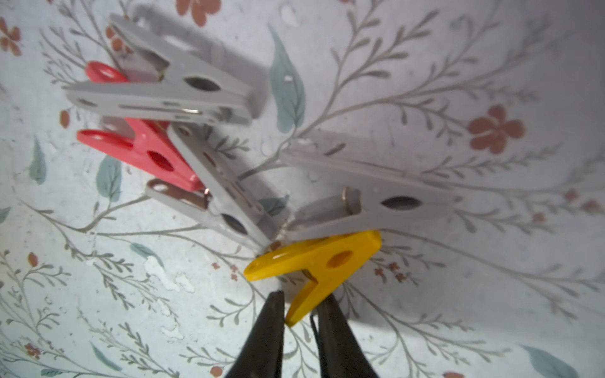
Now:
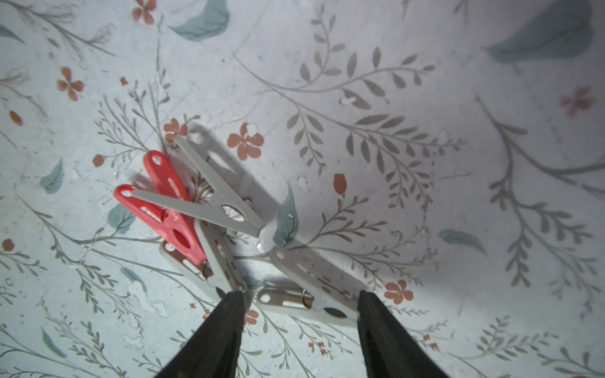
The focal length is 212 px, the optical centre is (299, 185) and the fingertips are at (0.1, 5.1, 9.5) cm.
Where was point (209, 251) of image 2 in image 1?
[197, 164]
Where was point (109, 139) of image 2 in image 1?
[64, 84]
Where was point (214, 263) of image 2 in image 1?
[209, 180]
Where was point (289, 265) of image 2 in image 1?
[310, 155]
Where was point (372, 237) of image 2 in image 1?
[421, 51]
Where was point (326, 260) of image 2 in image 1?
[360, 126]
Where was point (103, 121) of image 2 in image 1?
[51, 65]
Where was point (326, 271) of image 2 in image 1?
[365, 144]
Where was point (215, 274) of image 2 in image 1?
[216, 196]
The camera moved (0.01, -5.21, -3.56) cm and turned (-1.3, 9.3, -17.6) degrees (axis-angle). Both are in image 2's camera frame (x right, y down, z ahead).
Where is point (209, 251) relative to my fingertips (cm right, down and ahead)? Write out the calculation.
Same point in image 1: (197, 164)
Lens distortion: small
Without the rotation = (197, 164) rotated by (1.3, -9.3, 17.6) degrees = (164, 118)
Parallax in y = 118 − 251 = -133 px
Pixels from centre = 118 − 185 = -67 px
Depth = (focal length × move down − pixels from centre × move ahead) / parallax = (212 × (-5.21) − (-67) × (-3.56)) / (-133) = (-1104.52 − 238.52) / (-133) = -1343.04 / (-133) = 10.1 cm
Right of the camera ≈ -4.3 cm
Down from the camera ≈ 2.9 cm
From the fingertips = (right, down, depth) − fingertips = (-4.3, 2.9, 10.1) − (0.1, 5.1, 9.5) = (-4.4, -2.2, 0.6) cm
Between the fingers? maybe
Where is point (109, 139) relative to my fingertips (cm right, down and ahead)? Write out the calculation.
Same point in image 1: (64, 84)
Lens distortion: small
Without the rotation = (64, 84) rotated by (1.3, -9.3, 17.6) degrees = (22, -34)
Parallax in y = -34 − 139 = -173 px
Pixels from centre = -34 − 185 = -219 px
Depth = (focal length × move down − pixels from centre × move ahead) / parallax = (212 × (-5.21) − (-219) × (-3.56)) / (-173) = (-1104.52 − 779.64) / (-173) = -1884.16 / (-173) = 10.9 cm
Right of the camera ≈ -9.8 cm
Down from the camera ≈ -2.2 cm
From the fingertips = (right, down, depth) − fingertips = (-9.8, -2.2, 10.9) − (0.1, 5.1, 9.5) = (-9.9, -7.3, 1.4) cm
Between the fingers? no
